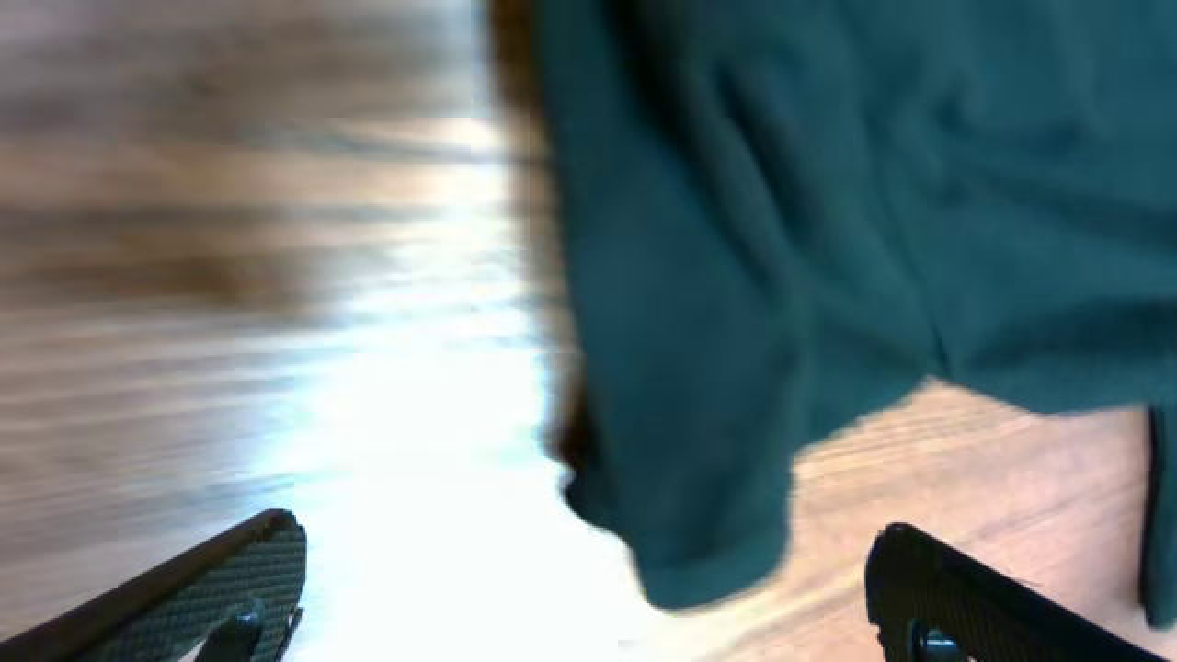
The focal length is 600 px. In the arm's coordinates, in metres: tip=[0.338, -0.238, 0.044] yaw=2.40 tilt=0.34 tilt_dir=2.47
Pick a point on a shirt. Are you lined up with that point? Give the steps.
Shirt: at (719, 536)
Going straight down, the gripper lands at: (512, 386)
Error right in the image ≈ 0.042 m
Error up in the image ≈ -0.033 m
Image right, in the arm's axes = (cos(yaw), sin(yaw)) = (cos(2.40), sin(2.40)) = (-0.737, 0.675)
Image up, in the arm's axes = (-sin(yaw), cos(yaw)) = (-0.675, -0.737)
Move = error right × image right + error up × image up = 0.042 × (-0.737, 0.675) + (-0.033) × (-0.675, -0.737) = (-0.009, 0.053) m
Target = tip + move = (0.338, -0.238) + (-0.009, 0.053) = (0.329, -0.185) m
Distance to move = √((-0.009)² + 0.053²) = 0.054 m
Lined up (within 0.02 m)? 0.054 ≥ 0.02, so no
